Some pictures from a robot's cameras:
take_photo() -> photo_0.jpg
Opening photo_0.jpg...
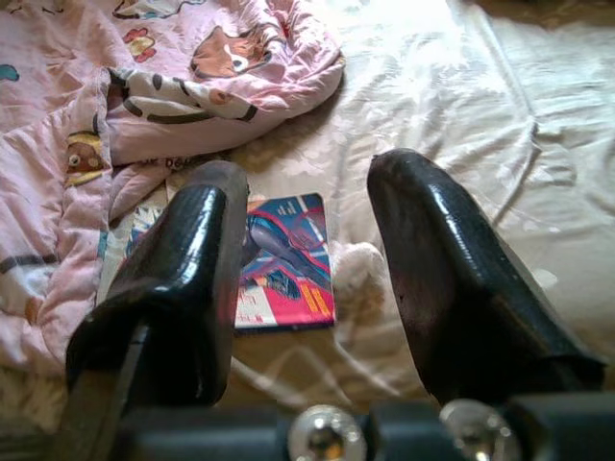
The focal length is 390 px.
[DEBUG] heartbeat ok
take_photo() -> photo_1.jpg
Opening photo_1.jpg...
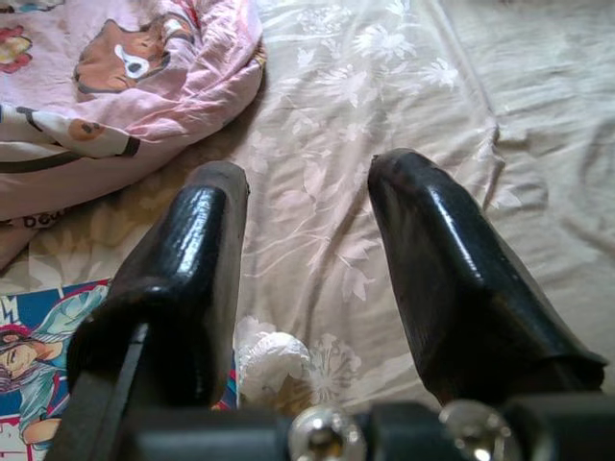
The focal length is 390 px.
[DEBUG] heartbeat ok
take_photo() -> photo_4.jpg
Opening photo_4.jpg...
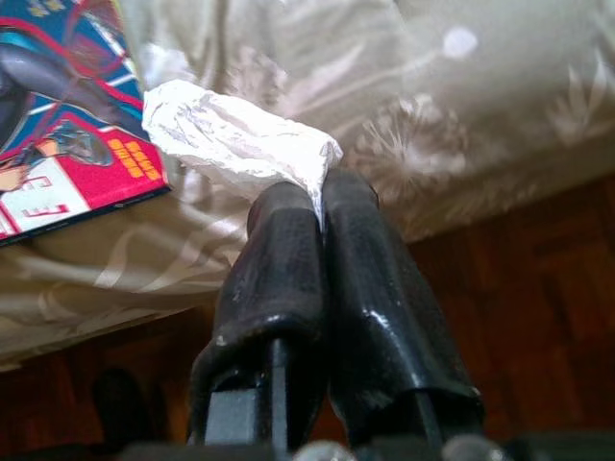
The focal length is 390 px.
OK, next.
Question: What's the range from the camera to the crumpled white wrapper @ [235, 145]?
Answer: 10.4 centimeters.

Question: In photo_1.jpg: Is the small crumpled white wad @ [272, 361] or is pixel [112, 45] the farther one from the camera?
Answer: Pixel [112, 45].

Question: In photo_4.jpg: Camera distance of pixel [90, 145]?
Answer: 23.6 centimeters.

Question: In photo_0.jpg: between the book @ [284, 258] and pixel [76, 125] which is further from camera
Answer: Pixel [76, 125].

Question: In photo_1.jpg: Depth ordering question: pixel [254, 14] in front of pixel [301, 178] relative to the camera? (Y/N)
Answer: N.

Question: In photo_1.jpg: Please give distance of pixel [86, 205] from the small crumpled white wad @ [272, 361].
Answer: 26.1 centimeters.

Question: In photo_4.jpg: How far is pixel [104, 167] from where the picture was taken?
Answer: 23.7 centimeters.

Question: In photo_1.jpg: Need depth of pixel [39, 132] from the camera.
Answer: 34.3 centimeters.

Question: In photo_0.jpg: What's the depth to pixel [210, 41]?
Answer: 68.2 centimeters.

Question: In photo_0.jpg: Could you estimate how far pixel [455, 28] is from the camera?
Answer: 70.5 centimeters.

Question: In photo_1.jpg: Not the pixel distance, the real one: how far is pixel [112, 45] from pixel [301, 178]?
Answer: 35.8 centimeters.

